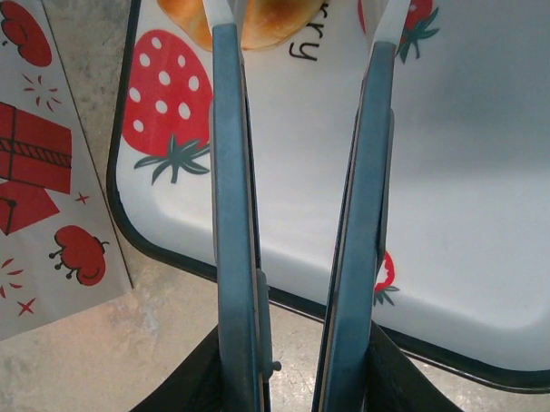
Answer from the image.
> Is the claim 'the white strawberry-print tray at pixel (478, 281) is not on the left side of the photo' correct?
yes
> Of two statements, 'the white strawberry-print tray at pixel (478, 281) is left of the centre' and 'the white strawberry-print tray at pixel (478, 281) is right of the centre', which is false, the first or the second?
the first
